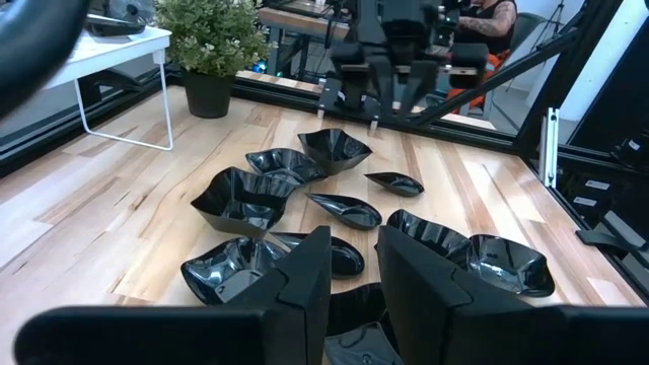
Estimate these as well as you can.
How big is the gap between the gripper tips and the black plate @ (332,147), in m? Measured from the fingertips, the black plate @ (332,147) is 0.411 m away.
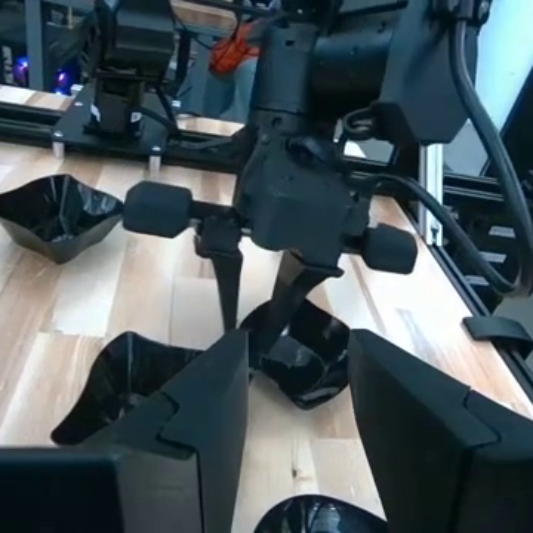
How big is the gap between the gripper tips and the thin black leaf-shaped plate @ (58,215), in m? Measured from the fingertips, the thin black leaf-shaped plate @ (58,215) is 0.362 m away.
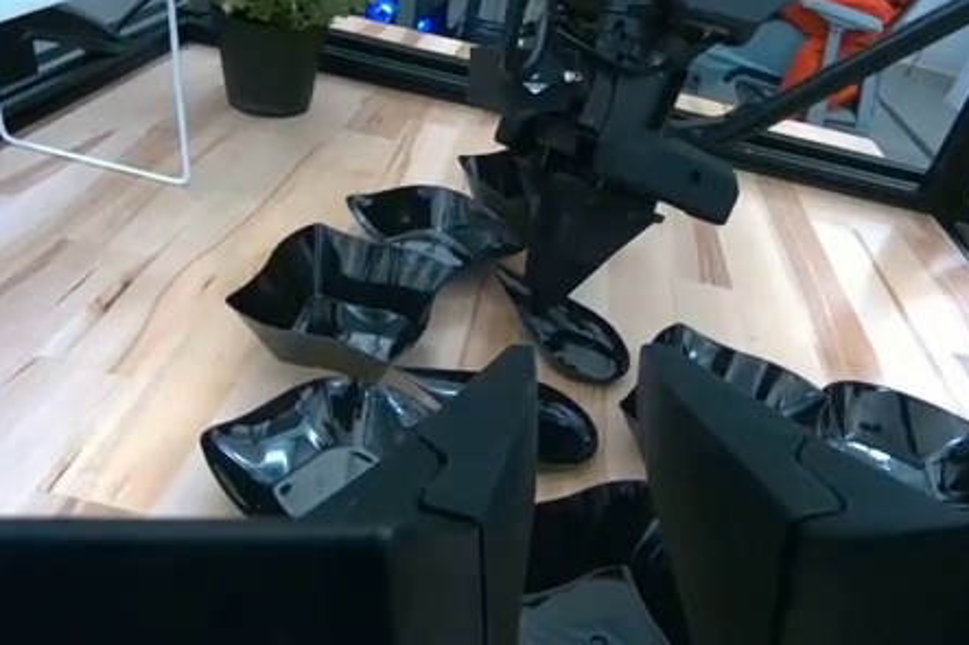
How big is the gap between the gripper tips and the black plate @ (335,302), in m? Measured from the fingertips, the black plate @ (335,302) is 0.295 m away.
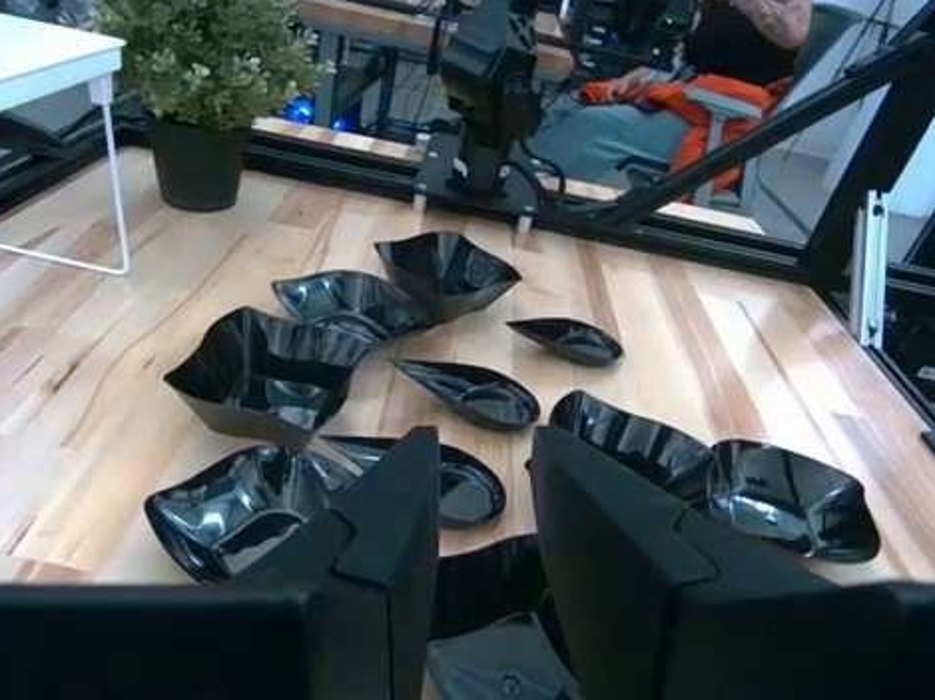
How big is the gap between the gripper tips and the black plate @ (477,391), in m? Measured from the fingertips, the black plate @ (477,391) is 0.291 m away.
